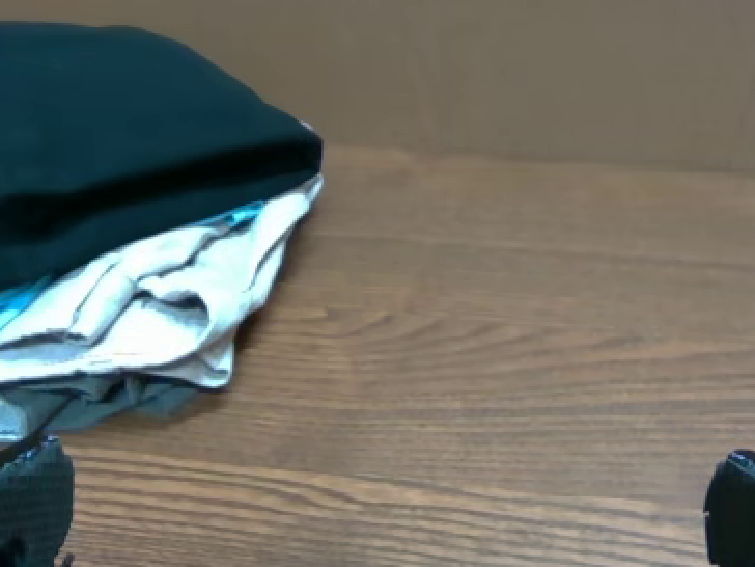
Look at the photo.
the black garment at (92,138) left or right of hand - left
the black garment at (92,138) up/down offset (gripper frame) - 3 centimetres down
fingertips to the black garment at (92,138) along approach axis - 25 centimetres
